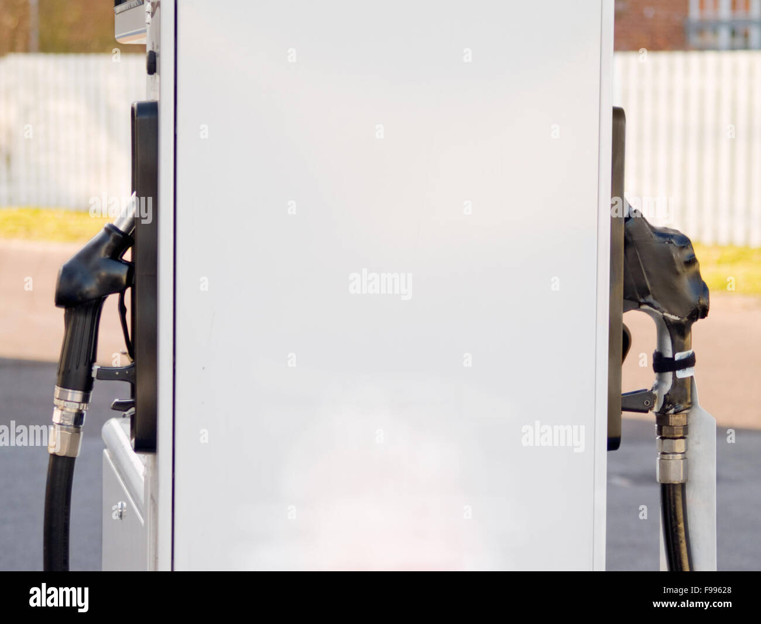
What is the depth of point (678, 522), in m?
2.788
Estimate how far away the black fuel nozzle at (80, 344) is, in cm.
268.0
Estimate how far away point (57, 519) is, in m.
2.802
